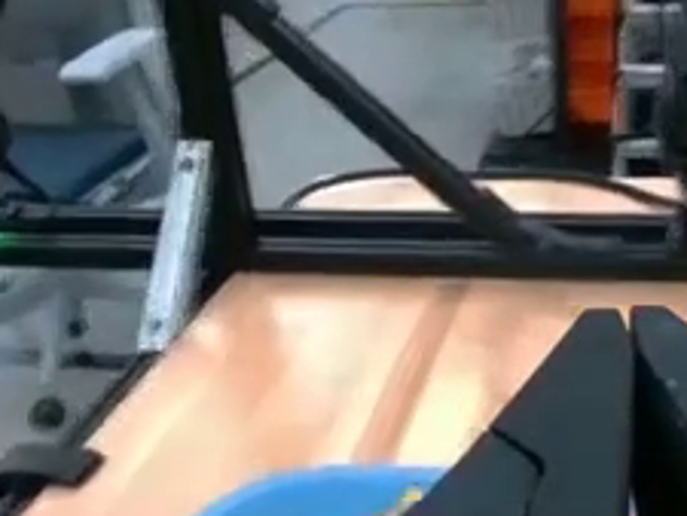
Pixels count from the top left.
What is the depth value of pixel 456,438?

55.5 cm.

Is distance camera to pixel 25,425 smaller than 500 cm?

Yes.

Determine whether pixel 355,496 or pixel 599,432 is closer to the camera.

Pixel 599,432.

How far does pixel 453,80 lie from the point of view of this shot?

345.7 cm.

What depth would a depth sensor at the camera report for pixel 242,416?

60.7 cm.

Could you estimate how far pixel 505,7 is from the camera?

271.7 cm.

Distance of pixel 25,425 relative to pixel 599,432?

213.2 cm.

